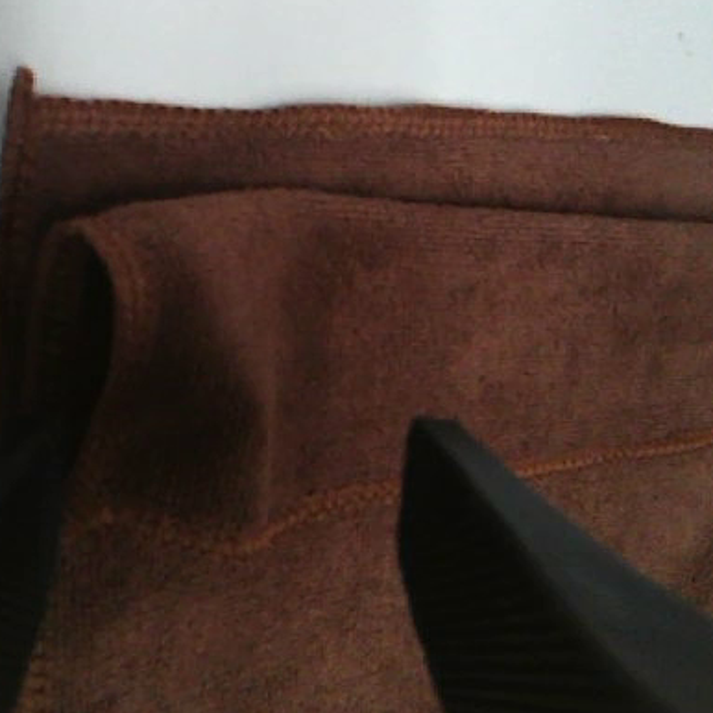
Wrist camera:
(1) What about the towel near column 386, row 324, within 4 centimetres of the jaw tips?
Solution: Nope.
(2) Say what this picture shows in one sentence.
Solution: A brown cloth with stitched edges lies folded on a white surface, with dark gripper fingers in the foreground.
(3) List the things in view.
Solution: A brown folded cloth, a white surface and two dark gripper fingers.
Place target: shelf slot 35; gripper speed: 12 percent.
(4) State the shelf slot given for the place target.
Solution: Shelf slot 35.
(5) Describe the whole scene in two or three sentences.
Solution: A reddish-brown, towel-like cloth is folded over itself on a plain white surface, with orange-brown stitching along its edges. Two dark gripper fingers reach in from the bottom and left of the view. The left side of the cloth is in shadow, and the fold there curls up into a loop.
